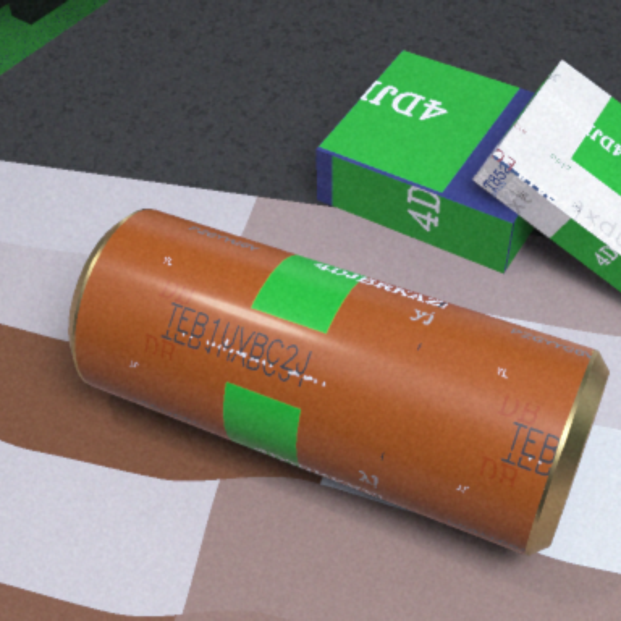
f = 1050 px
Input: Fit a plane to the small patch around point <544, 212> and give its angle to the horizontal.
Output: roughly 90°
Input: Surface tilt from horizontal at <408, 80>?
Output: roughly 0°
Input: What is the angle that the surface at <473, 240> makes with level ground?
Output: roughly 90°
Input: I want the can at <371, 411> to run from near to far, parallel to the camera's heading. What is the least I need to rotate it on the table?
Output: roughly 64°
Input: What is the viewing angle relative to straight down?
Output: roughly 40°
